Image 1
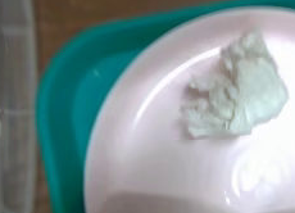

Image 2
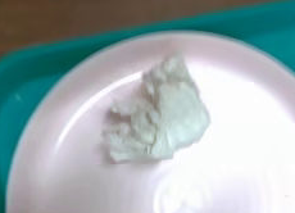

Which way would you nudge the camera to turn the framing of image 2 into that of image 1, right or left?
left
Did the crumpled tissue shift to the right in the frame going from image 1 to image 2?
no
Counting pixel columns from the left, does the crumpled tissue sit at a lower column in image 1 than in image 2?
no
